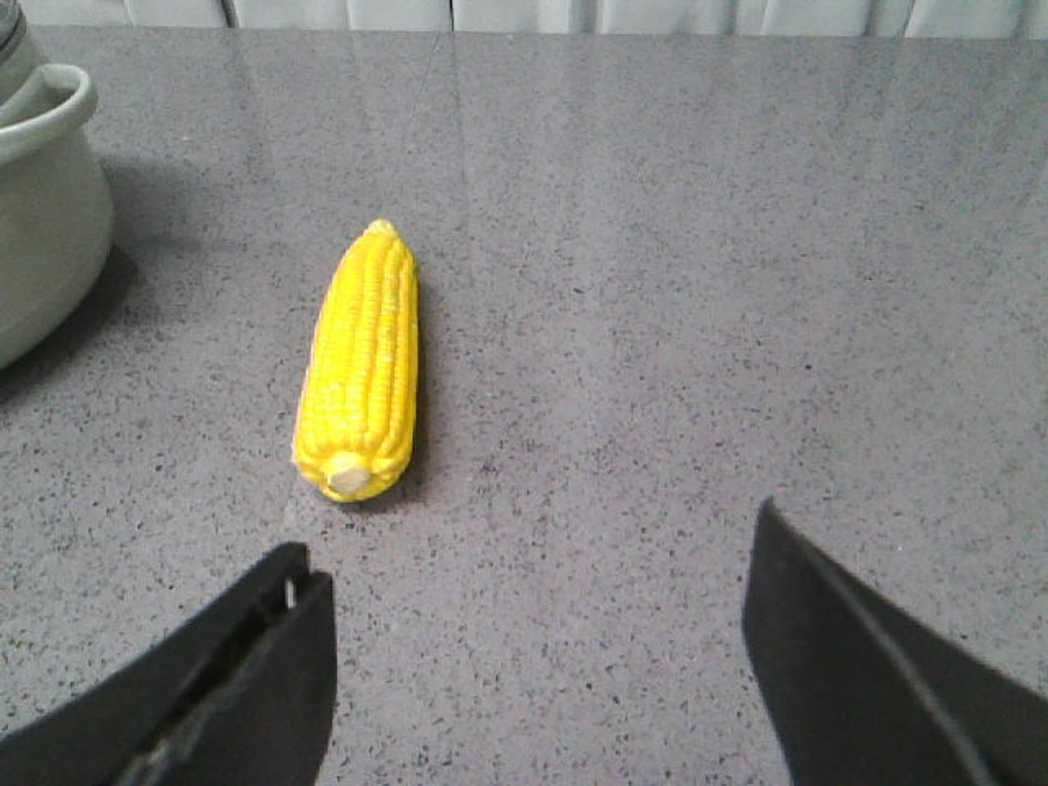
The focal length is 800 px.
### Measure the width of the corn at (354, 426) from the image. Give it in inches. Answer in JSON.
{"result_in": 1.8}

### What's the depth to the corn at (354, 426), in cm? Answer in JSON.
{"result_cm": 31.3}

